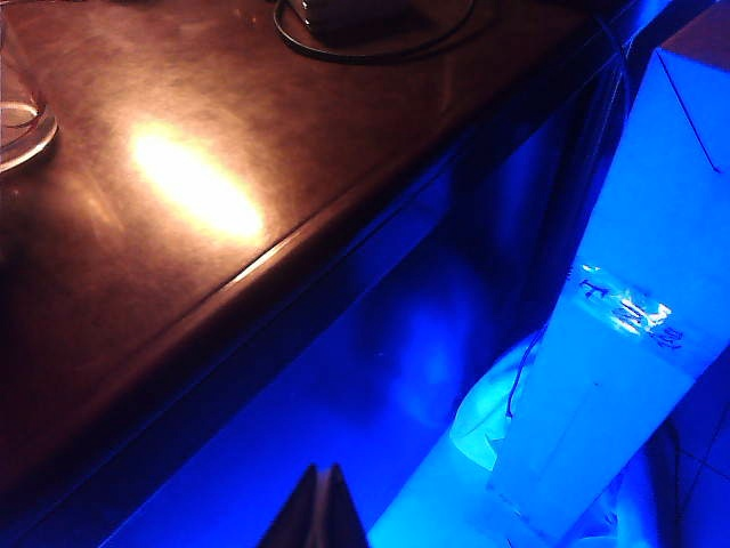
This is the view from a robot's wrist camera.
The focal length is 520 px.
Please compute the straight-line distance between the tall pale post @ <639, 274> and point <57, 267>.
approx. 35.3 cm
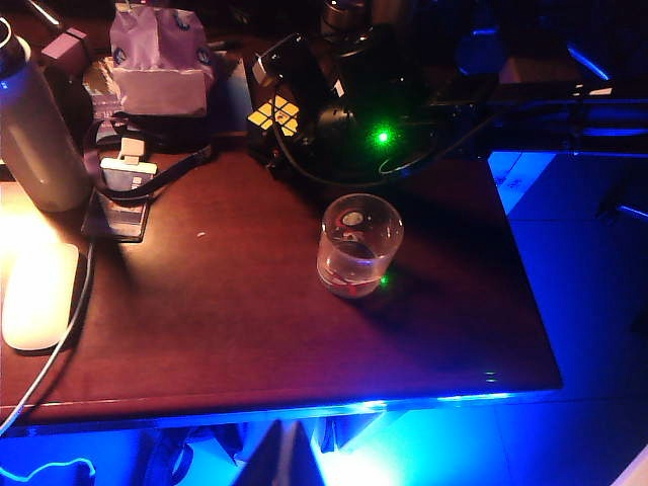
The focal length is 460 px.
Please compute the straight-line distance between point <399, 212> and the tissue pack @ <157, 61>.
approx. 32.8 cm
